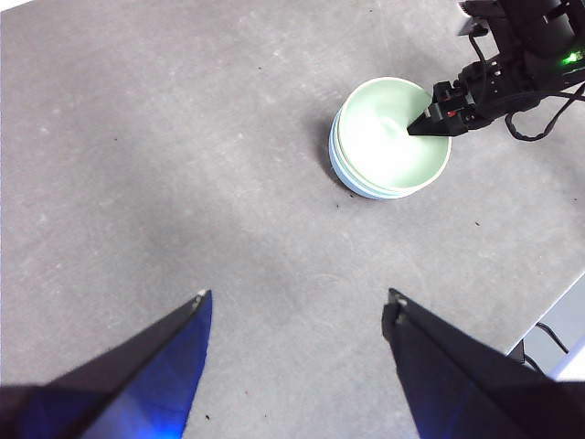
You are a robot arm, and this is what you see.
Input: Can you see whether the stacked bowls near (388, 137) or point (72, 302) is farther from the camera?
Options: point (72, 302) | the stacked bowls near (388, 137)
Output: the stacked bowls near (388, 137)
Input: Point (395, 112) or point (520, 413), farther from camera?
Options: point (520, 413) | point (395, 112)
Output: point (395, 112)
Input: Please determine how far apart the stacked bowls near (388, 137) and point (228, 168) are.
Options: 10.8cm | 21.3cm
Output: 21.3cm
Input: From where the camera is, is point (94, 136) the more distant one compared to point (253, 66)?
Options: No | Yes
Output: No
